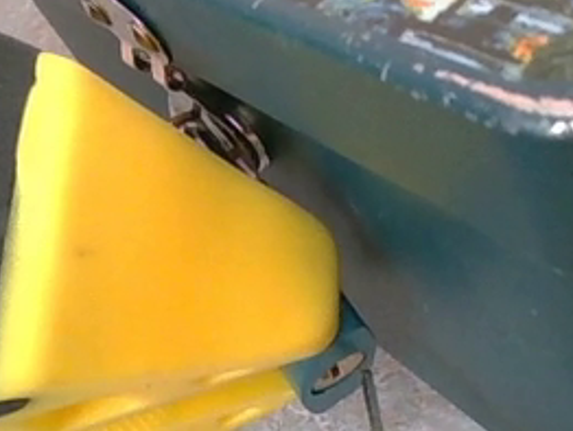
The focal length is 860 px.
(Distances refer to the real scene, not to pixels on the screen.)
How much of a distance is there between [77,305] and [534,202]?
0.045 metres

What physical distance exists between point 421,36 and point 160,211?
0.125ft

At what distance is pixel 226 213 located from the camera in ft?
0.310

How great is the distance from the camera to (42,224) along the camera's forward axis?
0.083 metres

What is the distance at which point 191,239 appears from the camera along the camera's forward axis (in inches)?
3.57

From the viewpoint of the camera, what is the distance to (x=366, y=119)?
2.70 inches

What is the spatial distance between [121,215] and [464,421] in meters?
0.114

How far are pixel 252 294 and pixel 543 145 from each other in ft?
0.163

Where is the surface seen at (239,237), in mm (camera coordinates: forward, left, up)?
(95, 5, -2)

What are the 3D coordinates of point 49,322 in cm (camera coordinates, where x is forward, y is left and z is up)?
(8.0, 2.1, -1.0)

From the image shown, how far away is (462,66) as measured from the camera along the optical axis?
5.6cm

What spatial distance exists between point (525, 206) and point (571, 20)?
0.041 feet

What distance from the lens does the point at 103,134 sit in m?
0.088

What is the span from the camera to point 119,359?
0.271 ft

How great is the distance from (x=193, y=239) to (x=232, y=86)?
17mm

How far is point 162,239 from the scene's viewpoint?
8.9cm

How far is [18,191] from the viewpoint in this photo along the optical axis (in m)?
0.084

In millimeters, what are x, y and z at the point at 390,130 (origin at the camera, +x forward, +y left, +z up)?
(66, -8, 7)
